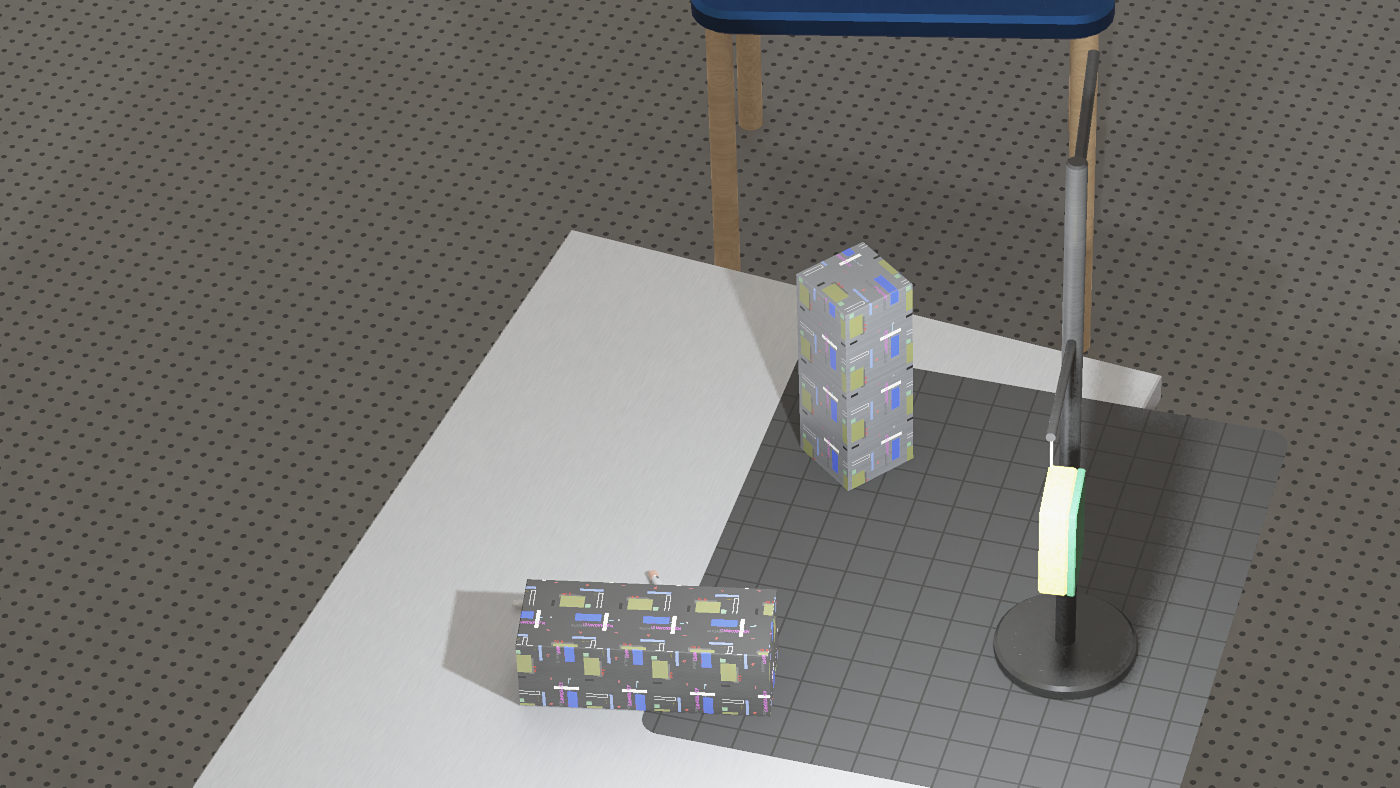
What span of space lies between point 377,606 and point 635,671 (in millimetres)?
259

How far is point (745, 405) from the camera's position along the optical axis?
4.200 meters

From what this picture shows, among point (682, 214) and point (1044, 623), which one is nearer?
point (1044, 623)

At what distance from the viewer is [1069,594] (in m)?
3.656

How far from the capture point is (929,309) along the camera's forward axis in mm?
5307

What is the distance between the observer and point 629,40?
568.9 centimetres

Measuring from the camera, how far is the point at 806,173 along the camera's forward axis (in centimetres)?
549.2

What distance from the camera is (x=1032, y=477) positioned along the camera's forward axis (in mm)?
4119

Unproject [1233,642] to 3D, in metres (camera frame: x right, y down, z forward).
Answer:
(0.544, 0.253, 4.903)

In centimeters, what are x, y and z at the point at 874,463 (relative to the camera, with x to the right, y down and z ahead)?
(14.9, 5.9, 411.3)

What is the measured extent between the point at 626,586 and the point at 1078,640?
374 millimetres

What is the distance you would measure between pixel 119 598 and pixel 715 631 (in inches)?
50.10

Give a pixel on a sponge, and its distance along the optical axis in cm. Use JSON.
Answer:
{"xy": [1061, 530], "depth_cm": 361.3}

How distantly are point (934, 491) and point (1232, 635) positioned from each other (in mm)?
886

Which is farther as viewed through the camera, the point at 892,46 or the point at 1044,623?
the point at 892,46

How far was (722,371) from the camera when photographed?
4235 mm

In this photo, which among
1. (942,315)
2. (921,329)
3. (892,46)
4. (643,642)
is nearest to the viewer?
(643,642)

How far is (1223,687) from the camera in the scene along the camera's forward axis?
15.929 feet
